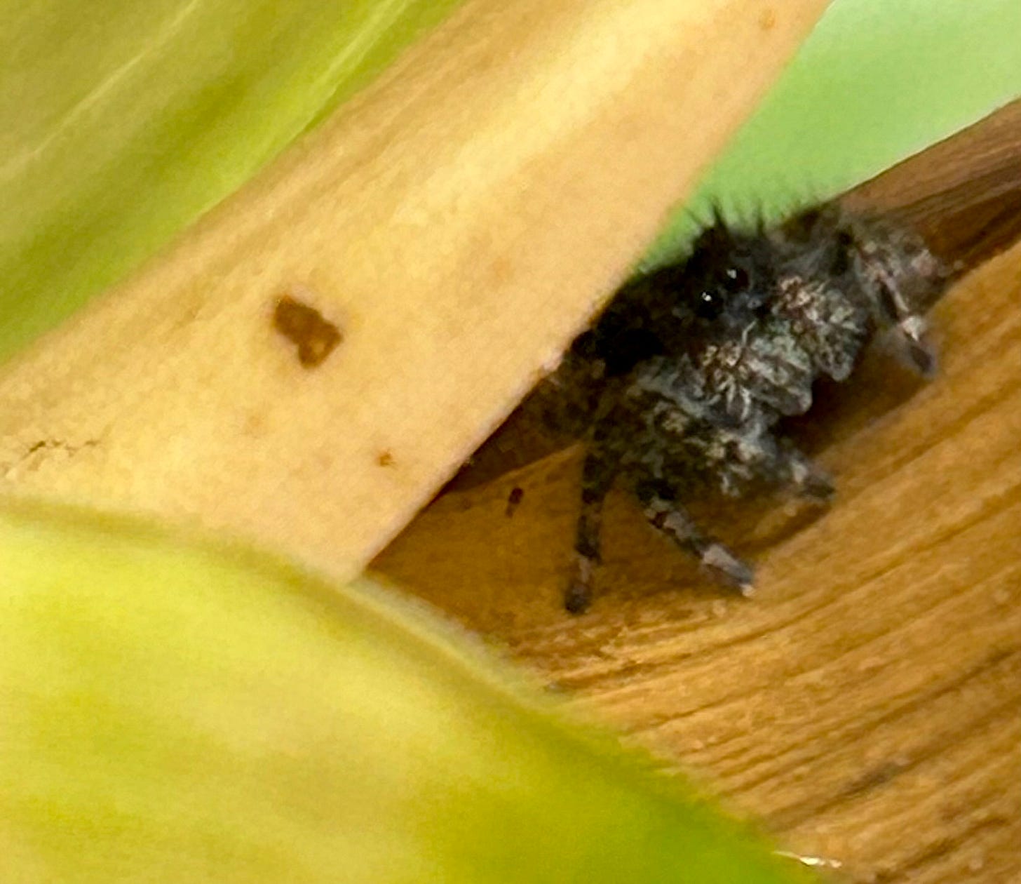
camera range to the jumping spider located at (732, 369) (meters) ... 0.044
